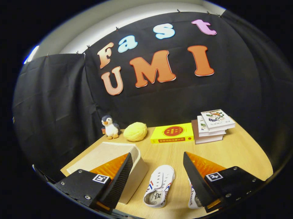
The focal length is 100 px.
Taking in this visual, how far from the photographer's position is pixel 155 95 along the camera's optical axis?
83.8cm

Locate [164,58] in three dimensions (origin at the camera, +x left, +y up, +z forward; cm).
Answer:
(-13.5, 47.5, 70.6)

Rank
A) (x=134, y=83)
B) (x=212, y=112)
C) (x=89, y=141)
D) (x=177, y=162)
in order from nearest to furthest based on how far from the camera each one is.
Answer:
(x=177, y=162) < (x=212, y=112) < (x=134, y=83) < (x=89, y=141)

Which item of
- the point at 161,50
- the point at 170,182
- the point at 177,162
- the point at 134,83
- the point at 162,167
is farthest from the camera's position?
the point at 134,83

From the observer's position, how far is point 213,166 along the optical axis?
0.254 ft

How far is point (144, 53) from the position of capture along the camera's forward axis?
752mm

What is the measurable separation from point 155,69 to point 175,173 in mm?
810

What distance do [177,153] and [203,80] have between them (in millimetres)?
631

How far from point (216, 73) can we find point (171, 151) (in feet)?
2.354

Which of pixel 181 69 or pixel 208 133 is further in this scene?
pixel 181 69

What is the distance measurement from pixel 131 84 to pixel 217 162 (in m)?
0.903

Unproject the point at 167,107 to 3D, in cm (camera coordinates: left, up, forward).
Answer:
(-17.8, 2.3, 82.7)

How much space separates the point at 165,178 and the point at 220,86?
785mm

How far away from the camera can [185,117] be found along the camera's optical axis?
789 mm

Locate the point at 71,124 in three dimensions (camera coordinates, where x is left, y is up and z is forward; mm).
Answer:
(867, -174, 899)

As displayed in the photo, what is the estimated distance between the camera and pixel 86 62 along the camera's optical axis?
104.2 cm

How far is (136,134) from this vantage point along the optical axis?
62.3cm

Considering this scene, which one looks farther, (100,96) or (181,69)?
(100,96)

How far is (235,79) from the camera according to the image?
20.68 inches

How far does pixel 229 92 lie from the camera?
581 mm

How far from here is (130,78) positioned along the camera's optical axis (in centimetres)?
87.4

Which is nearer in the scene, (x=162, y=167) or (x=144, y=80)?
(x=162, y=167)

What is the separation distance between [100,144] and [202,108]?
2.484 ft
